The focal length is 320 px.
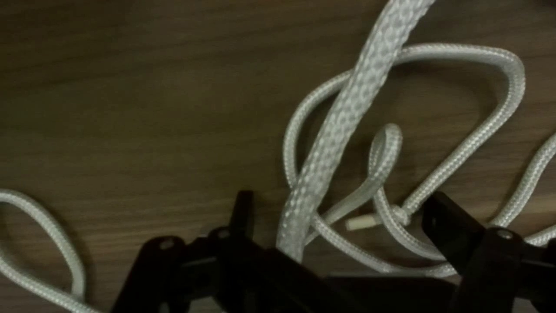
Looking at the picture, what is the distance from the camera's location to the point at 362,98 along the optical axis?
0.415ft

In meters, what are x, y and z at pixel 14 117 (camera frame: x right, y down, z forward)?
(-0.123, -0.019, 0.149)

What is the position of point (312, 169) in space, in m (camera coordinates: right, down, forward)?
(0.014, 0.005, 0.133)

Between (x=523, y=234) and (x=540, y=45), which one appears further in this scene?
(x=523, y=234)

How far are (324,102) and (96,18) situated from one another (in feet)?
0.346

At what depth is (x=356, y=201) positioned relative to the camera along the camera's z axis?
151mm

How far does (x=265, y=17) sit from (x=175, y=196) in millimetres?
95

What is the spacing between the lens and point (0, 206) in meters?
0.162

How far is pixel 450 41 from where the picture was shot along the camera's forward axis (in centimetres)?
13.9

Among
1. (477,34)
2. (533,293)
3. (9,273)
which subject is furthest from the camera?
(9,273)

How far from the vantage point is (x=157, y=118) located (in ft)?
0.489

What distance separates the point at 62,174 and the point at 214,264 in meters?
0.100

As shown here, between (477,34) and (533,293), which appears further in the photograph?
(477,34)

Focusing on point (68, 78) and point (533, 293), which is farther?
point (68, 78)

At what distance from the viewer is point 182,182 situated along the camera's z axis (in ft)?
0.520

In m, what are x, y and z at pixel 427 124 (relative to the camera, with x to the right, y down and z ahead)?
(0.070, -0.016, 0.150)

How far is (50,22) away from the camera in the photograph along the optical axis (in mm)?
137

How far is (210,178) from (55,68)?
84mm

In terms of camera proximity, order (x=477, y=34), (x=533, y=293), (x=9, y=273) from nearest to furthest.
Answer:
(x=533, y=293) → (x=477, y=34) → (x=9, y=273)

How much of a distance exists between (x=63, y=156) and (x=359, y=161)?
0.144 m

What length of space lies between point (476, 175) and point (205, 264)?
135 millimetres

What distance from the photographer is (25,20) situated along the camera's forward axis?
137mm

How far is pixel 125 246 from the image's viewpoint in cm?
16.9
